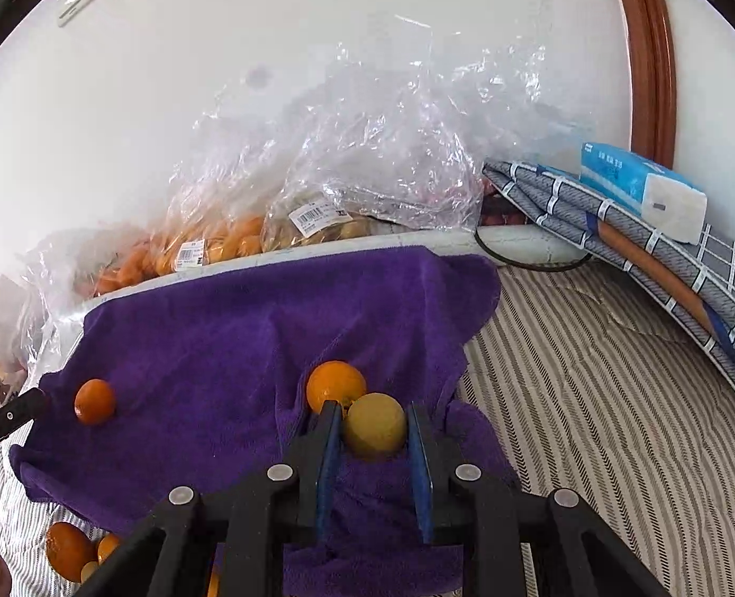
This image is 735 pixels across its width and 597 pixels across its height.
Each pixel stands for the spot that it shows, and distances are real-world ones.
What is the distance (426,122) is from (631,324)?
0.223 meters

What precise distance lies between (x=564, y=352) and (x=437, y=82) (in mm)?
212

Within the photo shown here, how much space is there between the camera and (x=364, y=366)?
187 mm

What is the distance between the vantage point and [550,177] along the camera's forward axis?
213 mm

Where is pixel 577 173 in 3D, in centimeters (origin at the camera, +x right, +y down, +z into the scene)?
(26.5, -16.7, 33.4)

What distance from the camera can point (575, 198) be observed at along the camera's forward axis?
0.648 feet

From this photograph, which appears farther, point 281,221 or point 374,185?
point 281,221

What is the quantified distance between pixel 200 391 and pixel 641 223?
1.055 ft

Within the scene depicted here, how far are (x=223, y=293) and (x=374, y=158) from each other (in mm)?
183

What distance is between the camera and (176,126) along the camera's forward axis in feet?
1.079

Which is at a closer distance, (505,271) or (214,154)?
(505,271)

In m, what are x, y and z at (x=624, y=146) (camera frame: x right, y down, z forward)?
(0.394, -0.250, 0.347)

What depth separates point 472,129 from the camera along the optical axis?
20.7 cm

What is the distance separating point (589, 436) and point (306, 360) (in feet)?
0.563

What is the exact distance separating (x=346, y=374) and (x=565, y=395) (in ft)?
0.408

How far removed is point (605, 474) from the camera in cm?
11.2

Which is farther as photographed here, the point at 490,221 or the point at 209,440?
the point at 490,221

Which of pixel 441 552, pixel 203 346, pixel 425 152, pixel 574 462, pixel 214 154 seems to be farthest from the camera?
pixel 214 154

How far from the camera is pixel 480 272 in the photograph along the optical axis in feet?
0.703

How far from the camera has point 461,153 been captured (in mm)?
222

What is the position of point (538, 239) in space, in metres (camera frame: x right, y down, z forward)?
(0.141, -0.052, 0.241)

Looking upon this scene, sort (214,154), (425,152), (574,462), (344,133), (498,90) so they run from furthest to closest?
(214,154), (344,133), (425,152), (498,90), (574,462)

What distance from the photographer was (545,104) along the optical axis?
143mm
